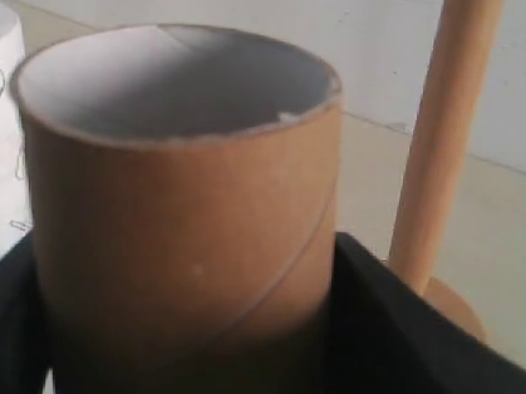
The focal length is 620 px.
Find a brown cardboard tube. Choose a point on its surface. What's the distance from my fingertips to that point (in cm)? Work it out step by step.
Where the fingertips would meet: at (191, 274), depth ≈ 12.0 cm
Brown cardboard tube: at (183, 148), depth ≈ 7.2 cm
Ahead = object depth − fingertip depth = 7.2 − 12.0 = -4.8 cm
Right of the fingertips ≈ -0.1 cm
Down from the fingertips ≈ -2.7 cm
Straight-line distance = √(ahead² + right² + down²) = √((-4.8)² + (-0.1)² + (-2.7)²) = 5.5 cm
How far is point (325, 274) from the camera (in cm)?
9.6
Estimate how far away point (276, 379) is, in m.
0.091
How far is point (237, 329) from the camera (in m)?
0.083
